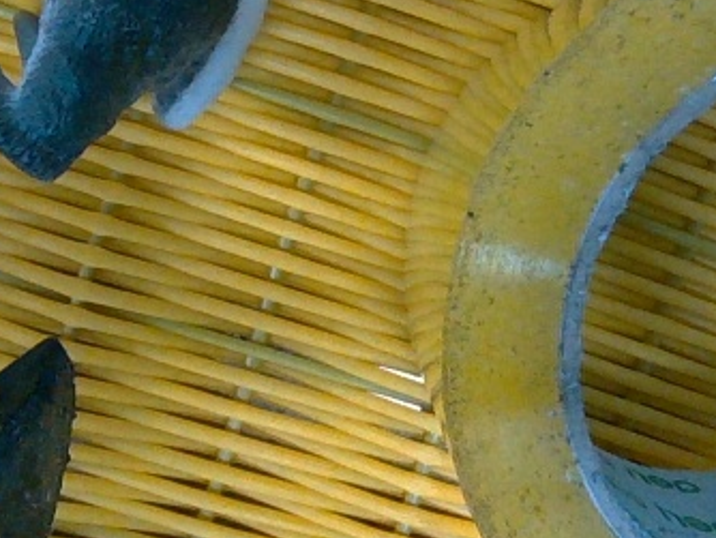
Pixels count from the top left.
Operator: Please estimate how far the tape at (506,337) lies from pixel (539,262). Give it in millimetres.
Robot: 10 mm
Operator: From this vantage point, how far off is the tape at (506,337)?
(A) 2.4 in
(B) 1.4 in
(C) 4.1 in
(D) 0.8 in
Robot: C
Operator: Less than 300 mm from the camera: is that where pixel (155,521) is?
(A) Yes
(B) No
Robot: A
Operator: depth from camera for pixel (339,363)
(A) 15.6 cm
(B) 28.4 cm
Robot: A
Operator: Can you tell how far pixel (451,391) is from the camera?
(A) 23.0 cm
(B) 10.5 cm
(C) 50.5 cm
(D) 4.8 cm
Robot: B
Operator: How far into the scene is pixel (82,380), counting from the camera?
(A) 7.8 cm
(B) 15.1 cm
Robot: B
